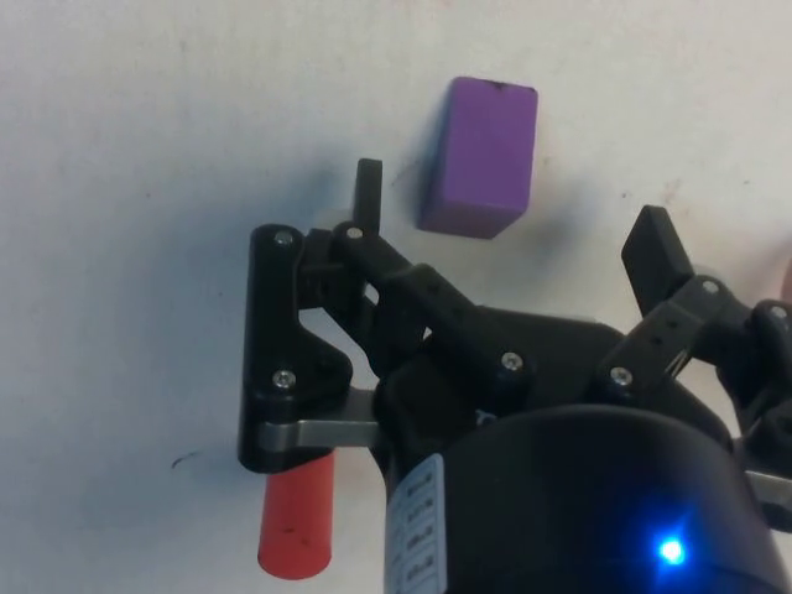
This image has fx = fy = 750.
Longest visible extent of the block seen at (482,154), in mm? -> 56 mm
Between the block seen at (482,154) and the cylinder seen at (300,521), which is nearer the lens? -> The block
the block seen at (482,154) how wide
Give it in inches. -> 1.3 in
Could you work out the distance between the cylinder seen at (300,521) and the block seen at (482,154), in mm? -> 155 mm
